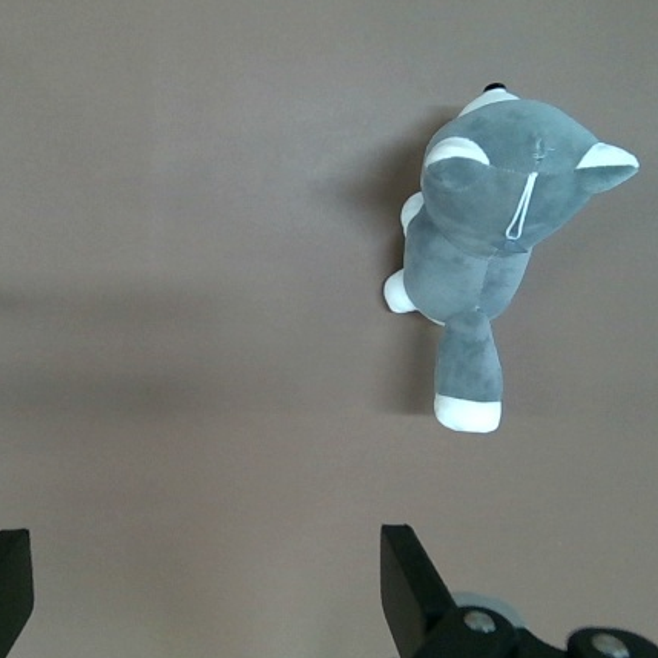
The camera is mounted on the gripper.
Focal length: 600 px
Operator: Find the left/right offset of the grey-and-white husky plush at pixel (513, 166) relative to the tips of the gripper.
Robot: right 7.5 in
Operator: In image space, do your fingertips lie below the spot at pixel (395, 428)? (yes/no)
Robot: yes
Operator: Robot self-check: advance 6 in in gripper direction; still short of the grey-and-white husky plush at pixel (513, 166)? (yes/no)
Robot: yes
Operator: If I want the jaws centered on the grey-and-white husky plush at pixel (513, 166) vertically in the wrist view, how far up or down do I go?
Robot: up 5.3 in
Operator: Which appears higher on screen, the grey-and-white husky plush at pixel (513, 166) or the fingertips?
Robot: the grey-and-white husky plush at pixel (513, 166)
